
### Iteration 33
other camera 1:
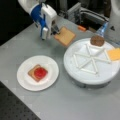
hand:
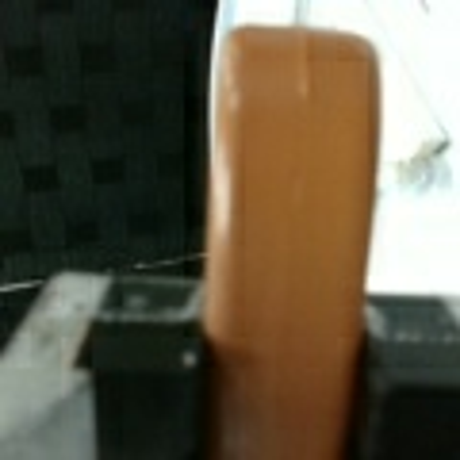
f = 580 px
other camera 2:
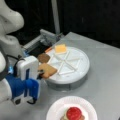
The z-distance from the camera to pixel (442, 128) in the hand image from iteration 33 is 6.7in.
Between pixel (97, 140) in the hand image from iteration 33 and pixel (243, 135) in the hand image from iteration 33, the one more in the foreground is pixel (243, 135) in the hand image from iteration 33.

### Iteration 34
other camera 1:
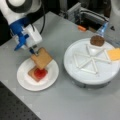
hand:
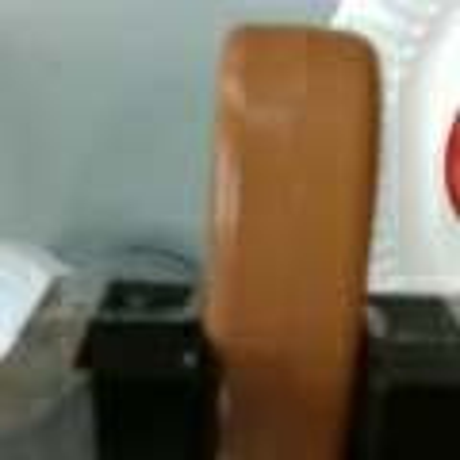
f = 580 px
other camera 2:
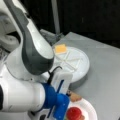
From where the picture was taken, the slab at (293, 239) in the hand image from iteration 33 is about 2.1in away.
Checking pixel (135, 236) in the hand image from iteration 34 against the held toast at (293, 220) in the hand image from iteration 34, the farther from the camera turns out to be pixel (135, 236) in the hand image from iteration 34.
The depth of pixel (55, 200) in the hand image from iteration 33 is 26.1in.
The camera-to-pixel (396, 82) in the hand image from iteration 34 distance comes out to 7.9in.
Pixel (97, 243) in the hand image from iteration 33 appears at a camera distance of 27.5in.
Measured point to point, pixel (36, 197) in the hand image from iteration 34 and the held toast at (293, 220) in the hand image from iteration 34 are 14.6in apart.
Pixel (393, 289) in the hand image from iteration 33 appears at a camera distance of 8.1in.
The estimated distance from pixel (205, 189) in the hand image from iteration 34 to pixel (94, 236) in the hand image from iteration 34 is 4.0in.
